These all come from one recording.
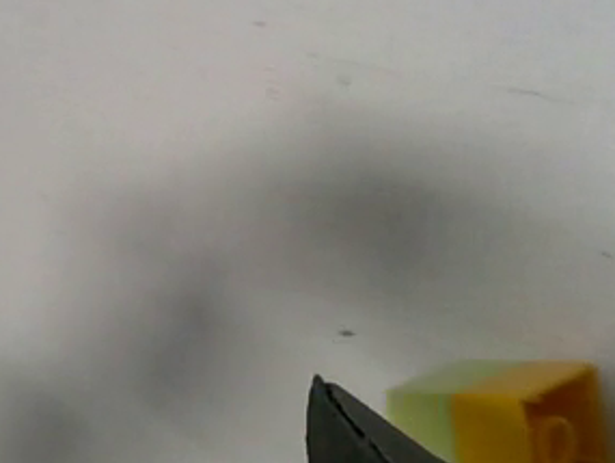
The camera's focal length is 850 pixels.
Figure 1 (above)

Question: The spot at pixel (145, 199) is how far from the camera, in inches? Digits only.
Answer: 13.3

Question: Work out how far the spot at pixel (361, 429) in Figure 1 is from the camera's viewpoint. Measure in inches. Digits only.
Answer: 4.7

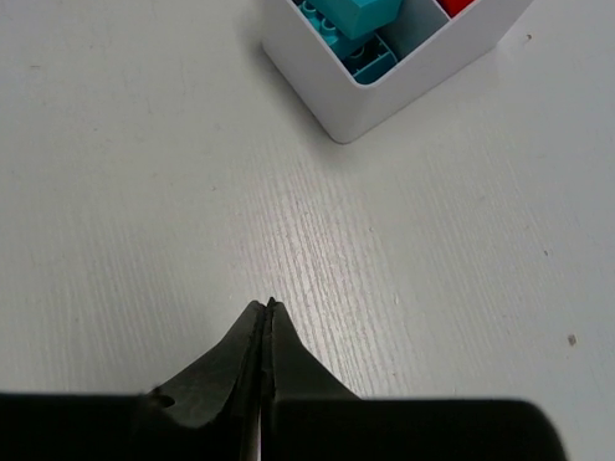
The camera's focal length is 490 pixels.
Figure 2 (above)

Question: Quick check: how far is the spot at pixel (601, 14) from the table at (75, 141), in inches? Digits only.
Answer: 14.7

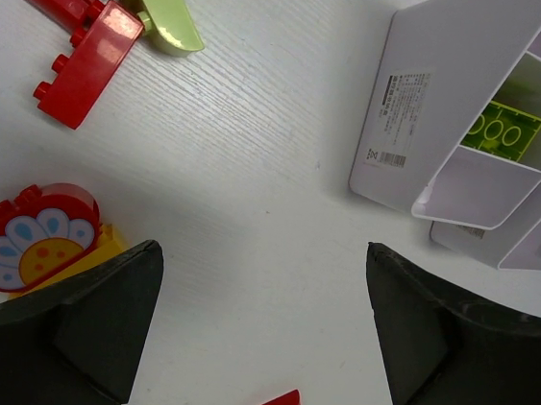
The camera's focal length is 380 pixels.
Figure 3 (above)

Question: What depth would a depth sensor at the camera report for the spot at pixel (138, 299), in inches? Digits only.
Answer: 4.9

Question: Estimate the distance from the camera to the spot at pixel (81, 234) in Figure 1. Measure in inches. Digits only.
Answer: 14.9

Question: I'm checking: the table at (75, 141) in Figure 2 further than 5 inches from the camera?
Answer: Yep

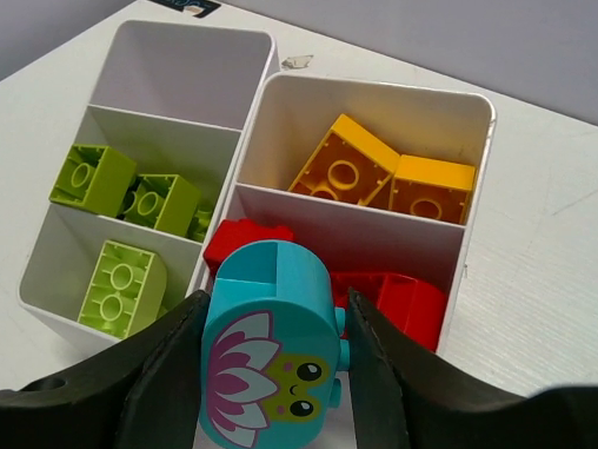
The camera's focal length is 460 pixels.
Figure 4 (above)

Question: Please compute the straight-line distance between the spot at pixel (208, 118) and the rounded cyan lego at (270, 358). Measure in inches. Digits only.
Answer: 7.7

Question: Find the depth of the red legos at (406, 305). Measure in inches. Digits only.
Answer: 6.6

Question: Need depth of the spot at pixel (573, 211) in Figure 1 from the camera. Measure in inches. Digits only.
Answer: 8.4

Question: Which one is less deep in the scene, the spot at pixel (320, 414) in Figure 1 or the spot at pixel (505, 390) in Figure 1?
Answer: spot at pixel (320, 414) in Figure 1

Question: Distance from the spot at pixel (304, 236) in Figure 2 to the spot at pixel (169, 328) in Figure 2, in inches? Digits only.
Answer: 3.8

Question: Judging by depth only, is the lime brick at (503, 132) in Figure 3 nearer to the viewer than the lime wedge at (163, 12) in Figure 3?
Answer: Nope

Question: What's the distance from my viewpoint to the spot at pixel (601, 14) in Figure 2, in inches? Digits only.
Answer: 14.2

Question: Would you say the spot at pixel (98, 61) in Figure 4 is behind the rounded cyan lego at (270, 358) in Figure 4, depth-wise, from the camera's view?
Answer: Yep

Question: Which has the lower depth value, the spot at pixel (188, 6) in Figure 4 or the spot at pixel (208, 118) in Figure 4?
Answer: spot at pixel (208, 118) in Figure 4

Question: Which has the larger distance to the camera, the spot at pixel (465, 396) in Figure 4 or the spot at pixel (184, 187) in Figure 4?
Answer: spot at pixel (184, 187) in Figure 4

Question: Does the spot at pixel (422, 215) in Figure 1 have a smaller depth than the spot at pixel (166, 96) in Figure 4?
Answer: Yep

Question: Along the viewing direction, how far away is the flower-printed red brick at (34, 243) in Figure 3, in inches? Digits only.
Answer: 7.6

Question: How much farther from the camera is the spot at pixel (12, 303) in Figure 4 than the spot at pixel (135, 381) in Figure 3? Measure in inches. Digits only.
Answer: 1.7

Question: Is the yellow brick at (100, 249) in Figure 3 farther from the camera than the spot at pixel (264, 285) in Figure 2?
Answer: Nope

